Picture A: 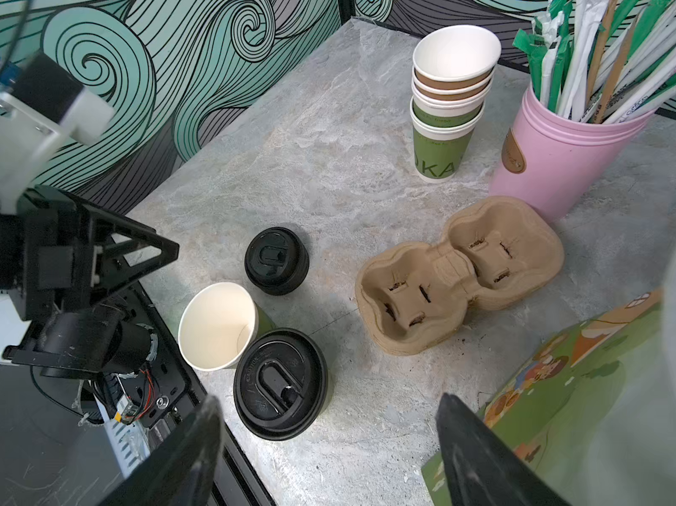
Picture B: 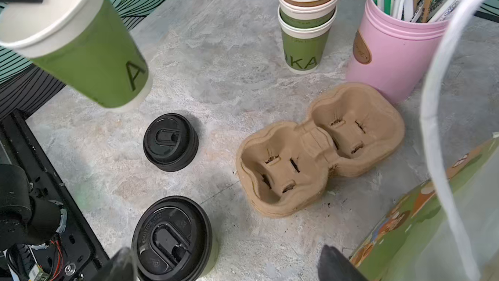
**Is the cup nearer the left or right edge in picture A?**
left

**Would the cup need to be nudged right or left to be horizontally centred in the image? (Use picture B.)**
right

